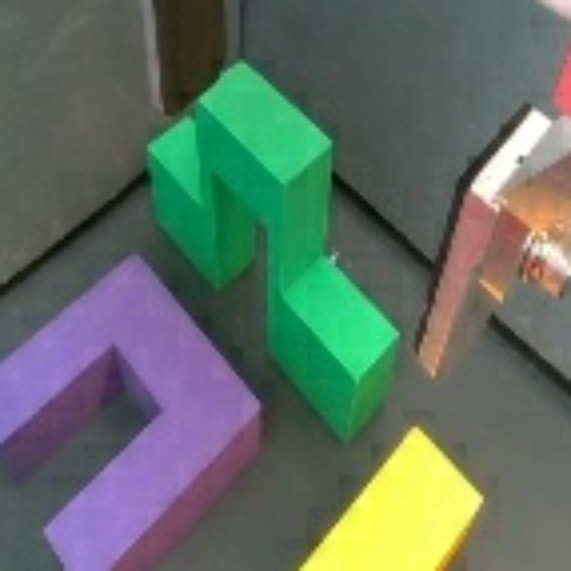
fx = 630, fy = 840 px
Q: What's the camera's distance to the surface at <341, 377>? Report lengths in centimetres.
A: 29.1 cm
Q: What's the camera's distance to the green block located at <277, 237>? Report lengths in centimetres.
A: 28.4 cm
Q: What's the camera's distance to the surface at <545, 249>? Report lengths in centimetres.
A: 11.6 cm
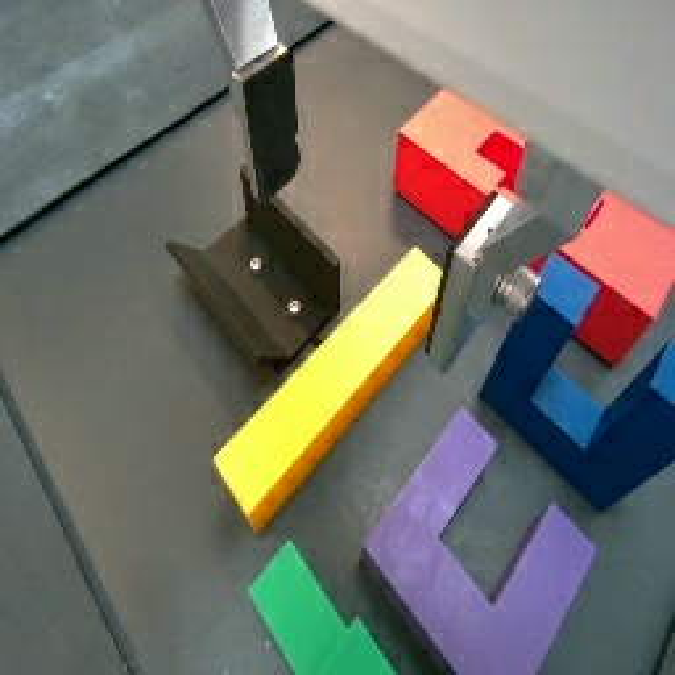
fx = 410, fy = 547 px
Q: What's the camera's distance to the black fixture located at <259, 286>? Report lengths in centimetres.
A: 35.9 cm
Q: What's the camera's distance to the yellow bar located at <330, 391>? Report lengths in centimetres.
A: 28.2 cm
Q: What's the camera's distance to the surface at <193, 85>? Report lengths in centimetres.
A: 46.7 cm
